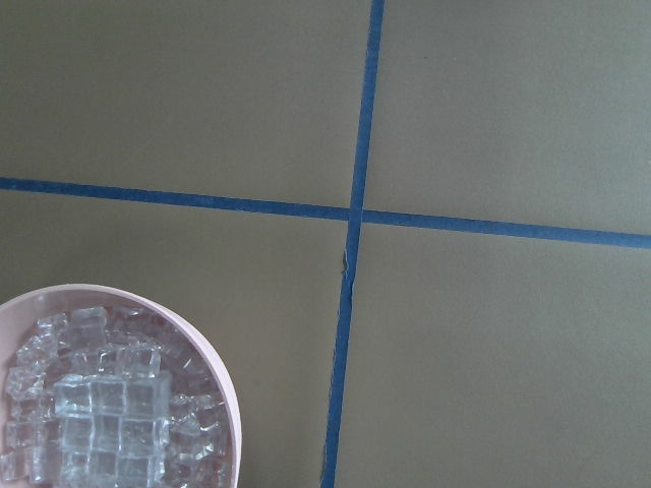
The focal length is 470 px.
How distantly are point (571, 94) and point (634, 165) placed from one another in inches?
2.89

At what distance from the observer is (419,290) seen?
1.209ft

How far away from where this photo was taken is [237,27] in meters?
0.394

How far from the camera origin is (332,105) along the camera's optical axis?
0.384m

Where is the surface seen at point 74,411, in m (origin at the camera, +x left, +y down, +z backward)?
(0.173, 0.116, -0.322)

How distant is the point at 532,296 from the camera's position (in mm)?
362

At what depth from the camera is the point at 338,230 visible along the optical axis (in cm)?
37.6

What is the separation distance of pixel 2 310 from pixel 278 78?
0.850 feet

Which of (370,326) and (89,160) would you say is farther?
(89,160)

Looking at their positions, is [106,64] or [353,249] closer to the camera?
[353,249]

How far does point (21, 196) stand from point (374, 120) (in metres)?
0.304

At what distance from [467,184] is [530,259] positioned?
0.248 ft

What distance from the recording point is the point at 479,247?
0.367 meters

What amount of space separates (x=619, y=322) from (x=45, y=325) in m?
0.421

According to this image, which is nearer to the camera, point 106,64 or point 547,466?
point 547,466

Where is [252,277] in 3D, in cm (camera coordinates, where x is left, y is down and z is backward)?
(6.0, 2.8, -37.9)

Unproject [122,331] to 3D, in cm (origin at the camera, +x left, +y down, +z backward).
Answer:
(14.4, 6.3, -33.3)

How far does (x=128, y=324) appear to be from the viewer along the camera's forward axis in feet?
1.093

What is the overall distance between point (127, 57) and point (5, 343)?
245 mm

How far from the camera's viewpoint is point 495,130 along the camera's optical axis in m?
0.372

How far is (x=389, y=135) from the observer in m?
0.378
